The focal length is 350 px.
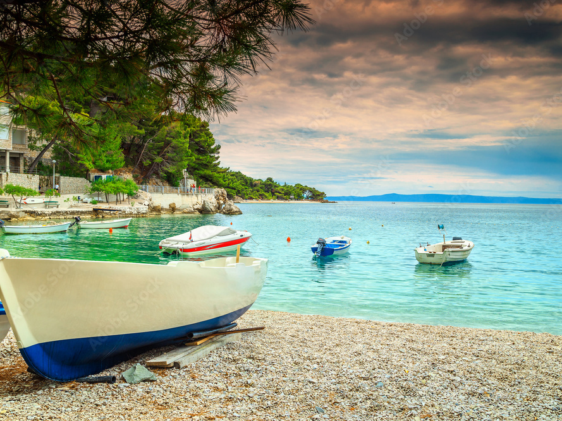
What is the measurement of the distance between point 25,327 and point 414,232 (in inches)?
1631

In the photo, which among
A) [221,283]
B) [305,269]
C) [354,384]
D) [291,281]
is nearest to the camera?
[354,384]

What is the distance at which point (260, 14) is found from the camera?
3828 mm

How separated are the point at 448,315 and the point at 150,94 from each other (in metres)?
9.62

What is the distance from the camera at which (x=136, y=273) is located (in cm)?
395

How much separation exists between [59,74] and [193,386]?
4.18 m

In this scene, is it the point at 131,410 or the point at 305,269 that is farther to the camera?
the point at 305,269

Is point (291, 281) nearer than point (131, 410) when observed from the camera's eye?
No

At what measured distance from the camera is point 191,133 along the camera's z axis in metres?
63.0

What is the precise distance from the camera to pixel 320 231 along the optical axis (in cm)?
3991

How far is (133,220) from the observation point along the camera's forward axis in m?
39.5

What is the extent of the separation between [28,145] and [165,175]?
1920 centimetres

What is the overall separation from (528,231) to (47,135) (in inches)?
2032

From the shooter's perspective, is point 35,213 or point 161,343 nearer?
point 161,343

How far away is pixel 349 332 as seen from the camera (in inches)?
269

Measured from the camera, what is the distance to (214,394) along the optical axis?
151 inches

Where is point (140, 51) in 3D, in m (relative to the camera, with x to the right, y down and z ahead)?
(-1.52, -1.72, 3.77)

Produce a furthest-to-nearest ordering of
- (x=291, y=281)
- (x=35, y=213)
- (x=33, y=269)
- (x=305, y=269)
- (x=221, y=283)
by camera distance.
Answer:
(x=35, y=213)
(x=305, y=269)
(x=291, y=281)
(x=221, y=283)
(x=33, y=269)

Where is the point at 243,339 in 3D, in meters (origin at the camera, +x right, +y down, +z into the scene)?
(-0.63, 2.15, 5.75)

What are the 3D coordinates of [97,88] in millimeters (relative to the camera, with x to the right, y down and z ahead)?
(-2496, -1664, 4744)

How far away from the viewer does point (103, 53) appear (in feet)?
12.1

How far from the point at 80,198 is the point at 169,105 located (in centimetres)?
4492

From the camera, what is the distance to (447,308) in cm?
1072
